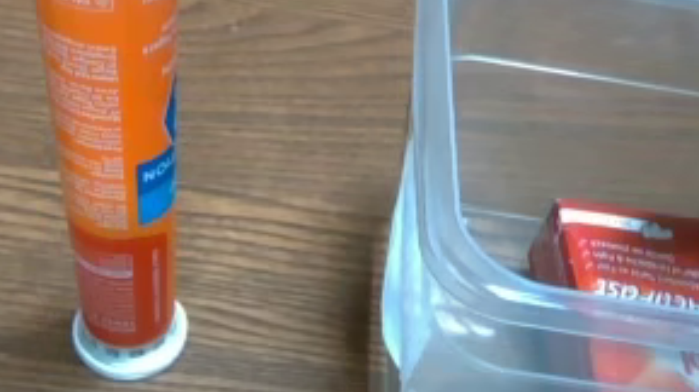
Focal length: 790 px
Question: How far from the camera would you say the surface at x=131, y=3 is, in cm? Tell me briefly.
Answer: The surface at x=131, y=3 sits 14.7 cm from the camera.

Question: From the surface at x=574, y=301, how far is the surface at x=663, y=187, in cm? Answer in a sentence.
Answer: The vector from the surface at x=574, y=301 to the surface at x=663, y=187 has a length of 16.5 cm.

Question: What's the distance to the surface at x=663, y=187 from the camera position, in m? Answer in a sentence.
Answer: In camera coordinates, the surface at x=663, y=187 has a depth of 0.296 m.

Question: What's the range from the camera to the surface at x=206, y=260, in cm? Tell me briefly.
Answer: The surface at x=206, y=260 is at a depth of 27.0 cm.

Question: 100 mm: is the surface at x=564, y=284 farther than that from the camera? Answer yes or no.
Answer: Yes

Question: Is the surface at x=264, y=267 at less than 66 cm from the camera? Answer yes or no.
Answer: Yes

